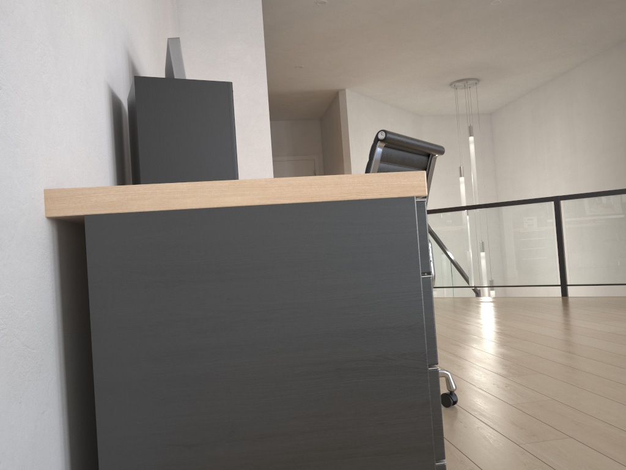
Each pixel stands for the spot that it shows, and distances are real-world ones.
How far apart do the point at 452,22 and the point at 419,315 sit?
4.92 m

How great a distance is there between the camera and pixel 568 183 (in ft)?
23.4

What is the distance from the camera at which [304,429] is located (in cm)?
85

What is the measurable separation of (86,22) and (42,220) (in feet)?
1.81

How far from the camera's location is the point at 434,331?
0.90m

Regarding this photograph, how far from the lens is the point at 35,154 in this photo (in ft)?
2.57

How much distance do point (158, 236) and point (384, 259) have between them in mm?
357

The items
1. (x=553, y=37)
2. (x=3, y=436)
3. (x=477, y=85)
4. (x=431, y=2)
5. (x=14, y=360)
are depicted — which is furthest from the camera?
(x=477, y=85)

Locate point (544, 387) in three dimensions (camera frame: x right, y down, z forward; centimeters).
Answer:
(96, 63, 224)

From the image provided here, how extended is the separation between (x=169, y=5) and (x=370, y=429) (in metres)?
3.04

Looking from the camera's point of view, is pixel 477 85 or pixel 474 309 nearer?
pixel 474 309

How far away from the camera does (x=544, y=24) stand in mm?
5360

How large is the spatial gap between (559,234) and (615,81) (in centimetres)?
215

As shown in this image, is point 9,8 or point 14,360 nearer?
point 14,360

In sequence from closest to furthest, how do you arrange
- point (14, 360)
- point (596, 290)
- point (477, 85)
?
1. point (14, 360)
2. point (596, 290)
3. point (477, 85)

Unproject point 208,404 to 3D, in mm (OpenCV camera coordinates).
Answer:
(-160, 259, 831)

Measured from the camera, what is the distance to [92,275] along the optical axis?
812 mm

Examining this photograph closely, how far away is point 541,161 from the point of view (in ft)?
25.2

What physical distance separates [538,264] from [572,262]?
0.32 metres

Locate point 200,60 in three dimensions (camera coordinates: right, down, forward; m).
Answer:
(-0.79, -1.24, 3.84)

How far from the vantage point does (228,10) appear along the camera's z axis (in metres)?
3.88

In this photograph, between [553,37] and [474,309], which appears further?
[553,37]

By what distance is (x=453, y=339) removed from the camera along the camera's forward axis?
347 cm
